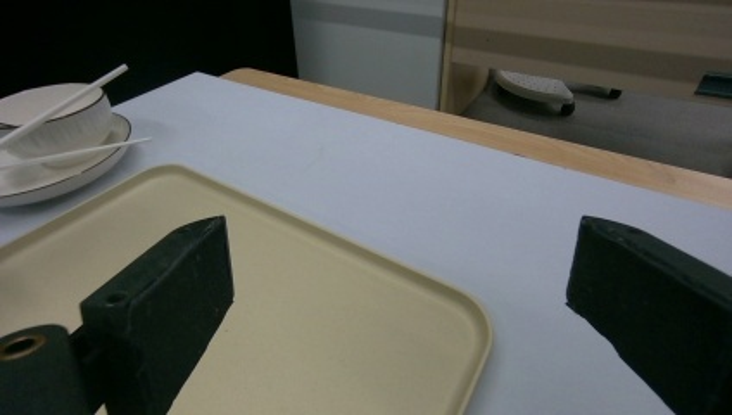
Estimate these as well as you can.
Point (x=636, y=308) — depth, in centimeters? Roughly 7.6 cm.
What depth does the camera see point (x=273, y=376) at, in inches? Roughly 8.9 in.
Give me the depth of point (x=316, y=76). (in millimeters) Roughly 1701 mm.
